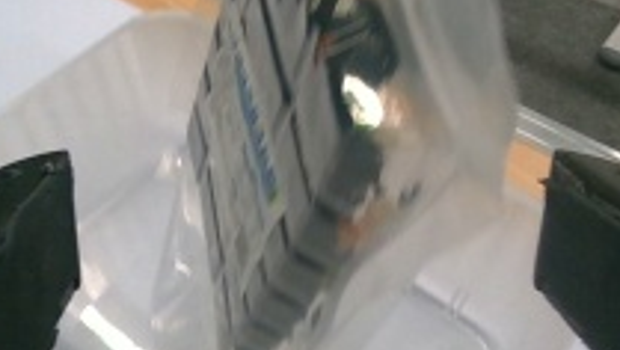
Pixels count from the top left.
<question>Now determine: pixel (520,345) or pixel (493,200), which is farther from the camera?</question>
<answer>pixel (520,345)</answer>
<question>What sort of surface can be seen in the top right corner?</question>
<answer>It's a dark grey surface that looks like carpet or flooring.</answer>
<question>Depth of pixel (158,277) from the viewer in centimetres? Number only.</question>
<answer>32.6</answer>
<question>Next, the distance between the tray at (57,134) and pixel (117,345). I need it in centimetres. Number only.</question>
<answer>10.5</answer>
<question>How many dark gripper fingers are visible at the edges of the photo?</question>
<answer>There are two, one on the left and one on the right.</answer>
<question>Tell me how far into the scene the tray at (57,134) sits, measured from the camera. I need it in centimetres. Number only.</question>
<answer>30.2</answer>
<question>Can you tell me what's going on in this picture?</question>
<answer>A grey, ridged object with a blue-marked label, seemingly inside a clear plastic bag, is in front of a see-through plastic container, with a dark gripper finger at each side of the view.</answer>
